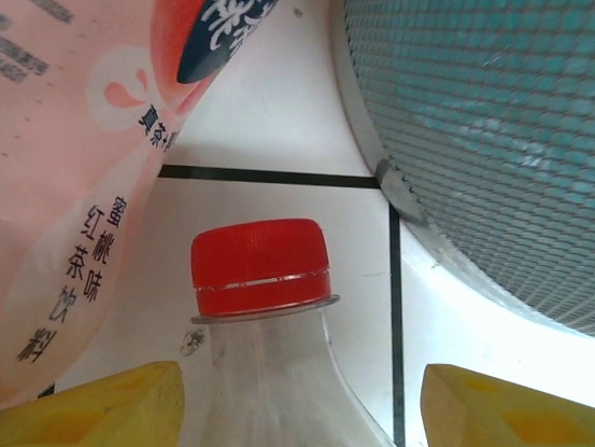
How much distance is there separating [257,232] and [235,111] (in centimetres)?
6.2

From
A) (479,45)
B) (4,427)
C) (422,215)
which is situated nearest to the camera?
(4,427)

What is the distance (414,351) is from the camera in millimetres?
134

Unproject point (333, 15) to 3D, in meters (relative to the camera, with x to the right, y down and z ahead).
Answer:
(0.012, -0.068, 0.140)

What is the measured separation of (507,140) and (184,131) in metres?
0.088

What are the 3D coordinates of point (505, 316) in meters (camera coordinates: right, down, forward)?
(0.070, 0.031, 0.143)

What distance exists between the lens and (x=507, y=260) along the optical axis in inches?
4.37

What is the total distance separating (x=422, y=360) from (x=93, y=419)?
99 mm

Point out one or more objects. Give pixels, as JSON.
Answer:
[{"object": "clear bottle", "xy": [267, 335]}]

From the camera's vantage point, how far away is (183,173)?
12.6 cm

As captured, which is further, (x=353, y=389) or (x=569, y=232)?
(x=353, y=389)

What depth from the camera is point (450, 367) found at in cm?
8.6

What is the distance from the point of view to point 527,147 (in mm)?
85

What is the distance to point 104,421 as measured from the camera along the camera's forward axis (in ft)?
0.218

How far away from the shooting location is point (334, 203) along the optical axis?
0.443ft

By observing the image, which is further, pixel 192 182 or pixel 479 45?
pixel 192 182

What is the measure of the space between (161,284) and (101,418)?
5.5 cm

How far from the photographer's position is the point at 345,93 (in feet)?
0.444
